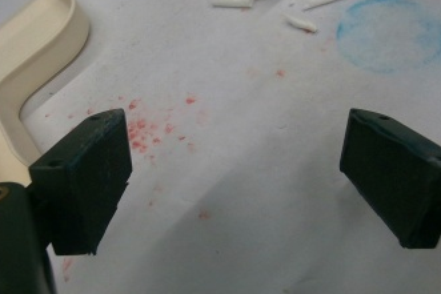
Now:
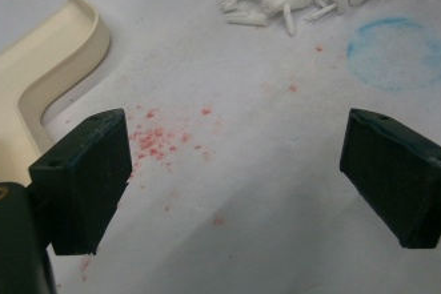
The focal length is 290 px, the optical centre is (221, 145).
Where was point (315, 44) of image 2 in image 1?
[303, 26]
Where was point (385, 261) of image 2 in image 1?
[377, 252]
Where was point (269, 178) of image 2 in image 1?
[256, 169]
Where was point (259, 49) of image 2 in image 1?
[244, 33]
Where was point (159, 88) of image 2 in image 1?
[141, 77]
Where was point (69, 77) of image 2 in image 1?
[47, 69]
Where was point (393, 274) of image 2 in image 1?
[385, 266]
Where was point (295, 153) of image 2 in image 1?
[283, 142]
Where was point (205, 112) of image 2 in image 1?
[189, 101]
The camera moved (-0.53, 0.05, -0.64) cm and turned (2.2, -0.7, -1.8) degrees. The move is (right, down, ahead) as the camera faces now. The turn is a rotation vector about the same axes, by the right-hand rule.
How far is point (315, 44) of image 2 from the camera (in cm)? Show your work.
In image 1: (303, 26)
Lens distortion: small
With the camera's turn undone = (303, 26) rotated by (-2.2, 0.7, 1.8) degrees = (309, 41)
Parallax in x = 309 - 315 = -6 px, too small to triangulate
Depth by eye ~ 15.6 cm
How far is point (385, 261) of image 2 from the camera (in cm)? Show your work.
In image 1: (377, 252)
Lens distortion: small
With the camera's turn undone = (377, 252) rotated by (-2.2, 0.7, 1.8) degrees = (380, 271)
Parallax in y = 271 - 261 = 10 px
Pixels from centre = 271 - 145 = 126 px
Depth = (focal length * move down - pixels from centre * move ahead) / parallax = (290 * 0.05 - 126 * (-0.64)) / 10 = (14.5 - (-80.64)) / 10 = 95.14 / 10 = 9.5 cm
